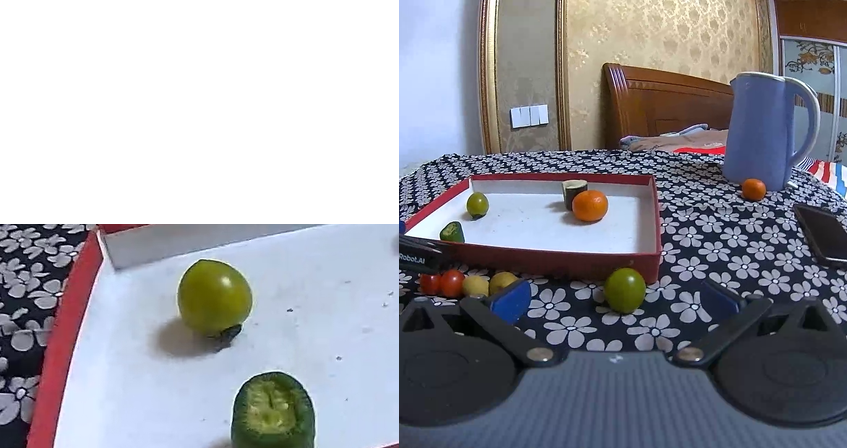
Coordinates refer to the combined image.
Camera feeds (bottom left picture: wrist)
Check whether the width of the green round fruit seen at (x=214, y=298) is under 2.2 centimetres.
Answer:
No
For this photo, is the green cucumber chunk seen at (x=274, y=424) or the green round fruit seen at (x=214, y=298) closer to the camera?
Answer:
The green cucumber chunk
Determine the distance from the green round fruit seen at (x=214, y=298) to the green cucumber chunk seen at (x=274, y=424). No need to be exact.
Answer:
8 centimetres
